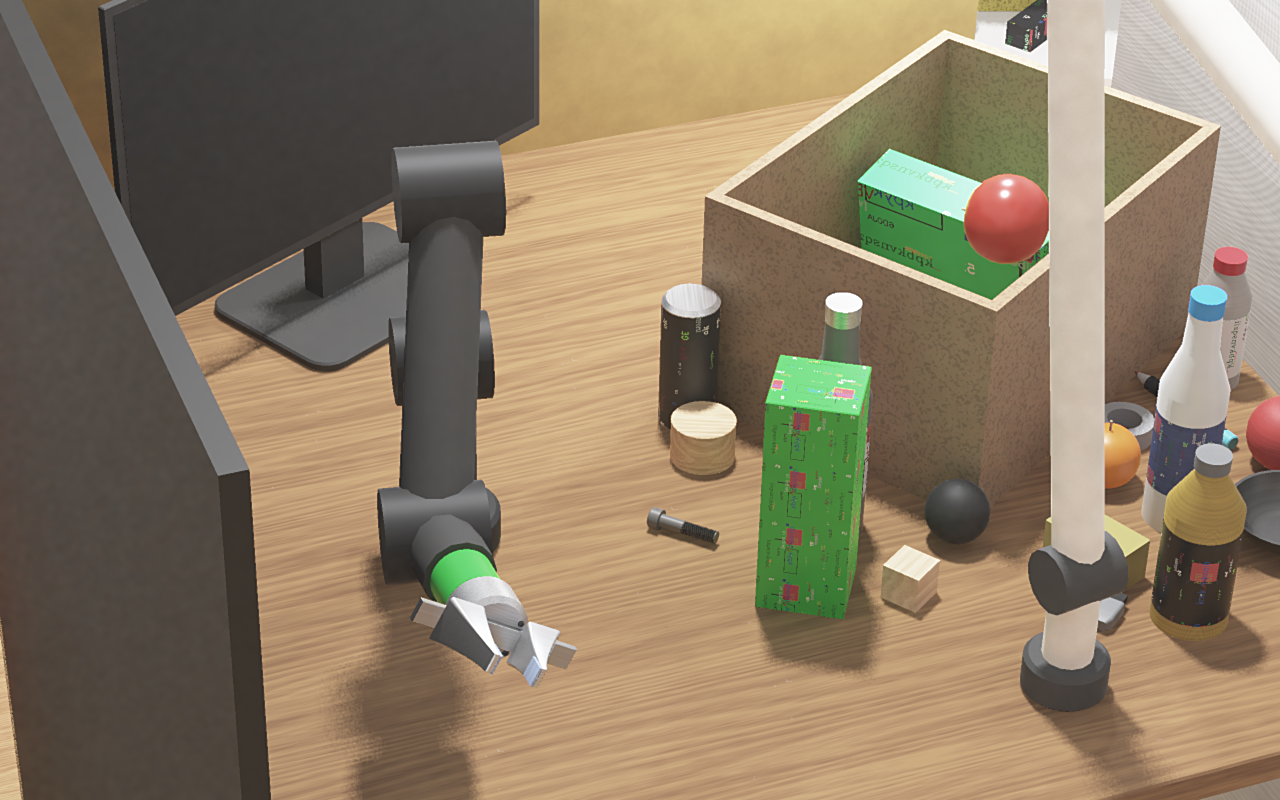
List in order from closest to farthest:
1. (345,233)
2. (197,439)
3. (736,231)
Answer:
(197,439) < (736,231) < (345,233)

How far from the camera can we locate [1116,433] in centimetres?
267.9

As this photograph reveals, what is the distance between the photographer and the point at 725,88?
10.576 feet

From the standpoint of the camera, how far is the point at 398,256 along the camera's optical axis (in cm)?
297.9

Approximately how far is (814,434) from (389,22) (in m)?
0.65

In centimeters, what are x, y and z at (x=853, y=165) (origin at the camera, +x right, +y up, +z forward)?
(20.2, 22.1, 286.3)

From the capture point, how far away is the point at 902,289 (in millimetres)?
2586

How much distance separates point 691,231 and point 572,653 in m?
0.92

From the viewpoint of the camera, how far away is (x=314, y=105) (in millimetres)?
2778

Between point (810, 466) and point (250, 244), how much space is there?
2.053 ft

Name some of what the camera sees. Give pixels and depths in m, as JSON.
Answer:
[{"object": "bolt", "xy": [680, 526], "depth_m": 2.623}, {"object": "cylinder", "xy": [703, 438], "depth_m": 2.684}]

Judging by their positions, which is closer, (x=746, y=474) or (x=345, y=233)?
(x=746, y=474)

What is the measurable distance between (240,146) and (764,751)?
2.472 feet

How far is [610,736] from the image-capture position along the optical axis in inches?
95.07

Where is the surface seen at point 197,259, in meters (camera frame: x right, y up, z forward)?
(-0.400, 0.127, 2.740)

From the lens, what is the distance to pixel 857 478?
2.49 m

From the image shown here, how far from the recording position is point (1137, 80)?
338.6 centimetres

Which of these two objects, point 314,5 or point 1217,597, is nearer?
point 1217,597
